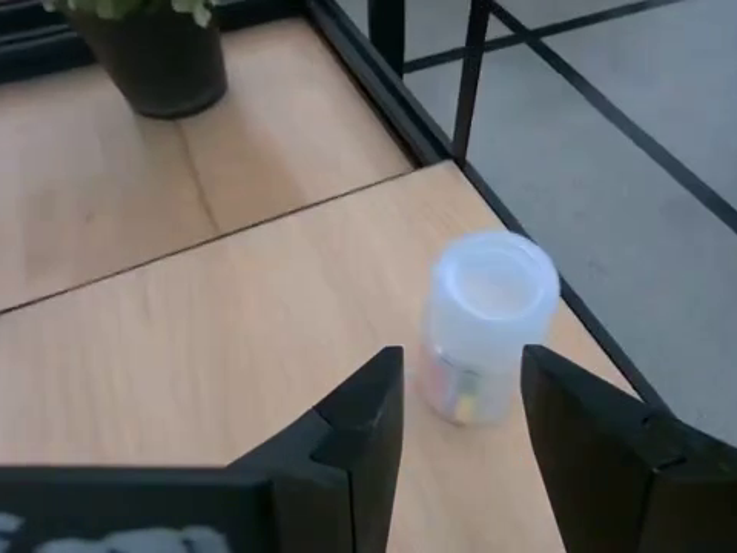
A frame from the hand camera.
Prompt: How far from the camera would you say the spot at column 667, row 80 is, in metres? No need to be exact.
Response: Roughly 1.67 m.

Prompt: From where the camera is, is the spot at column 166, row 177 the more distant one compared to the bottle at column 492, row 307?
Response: Yes.

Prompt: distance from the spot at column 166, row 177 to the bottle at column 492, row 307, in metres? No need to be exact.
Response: Roughly 0.23 m.

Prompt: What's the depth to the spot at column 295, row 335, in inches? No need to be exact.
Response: Roughly 7 in.

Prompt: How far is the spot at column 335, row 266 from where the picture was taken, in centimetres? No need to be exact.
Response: Roughly 20 cm.

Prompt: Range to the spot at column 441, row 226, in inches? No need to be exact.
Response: Roughly 8 in.

